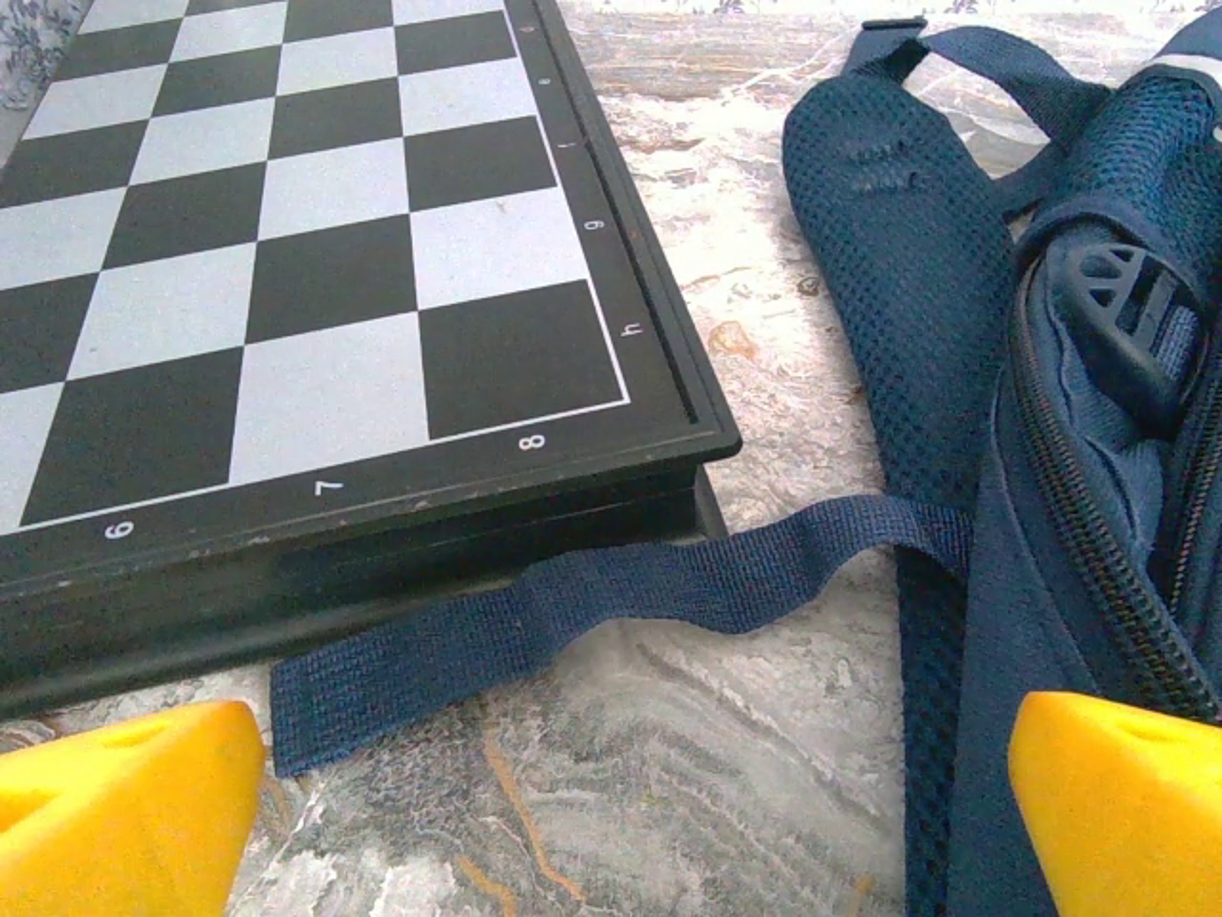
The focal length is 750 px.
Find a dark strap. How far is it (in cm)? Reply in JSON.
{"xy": [350, 692], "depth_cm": 15.6}
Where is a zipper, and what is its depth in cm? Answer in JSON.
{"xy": [1173, 686], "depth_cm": 10.2}
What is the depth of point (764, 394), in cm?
20.7
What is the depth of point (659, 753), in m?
0.149
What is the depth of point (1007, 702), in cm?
12.1
